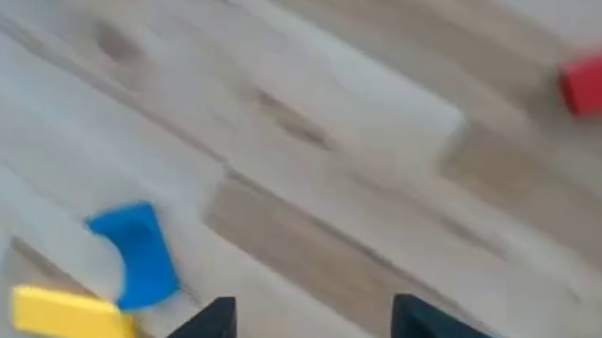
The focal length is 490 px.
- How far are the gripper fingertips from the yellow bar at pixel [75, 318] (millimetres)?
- Roughly 270 mm.
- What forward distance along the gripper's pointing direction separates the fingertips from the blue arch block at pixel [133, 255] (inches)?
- About 7.5 in along the axis.
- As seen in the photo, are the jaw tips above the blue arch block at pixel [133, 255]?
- No.
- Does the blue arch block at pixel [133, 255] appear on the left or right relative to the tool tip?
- The answer is left.
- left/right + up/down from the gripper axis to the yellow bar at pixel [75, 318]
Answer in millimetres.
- The alignment correction needed for the yellow bar at pixel [75, 318] in the gripper's own frame is 144 mm to the left and 118 mm down.
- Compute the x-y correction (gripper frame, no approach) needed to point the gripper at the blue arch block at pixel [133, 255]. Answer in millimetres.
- It's 98 mm to the left and 68 mm down in the gripper's frame.
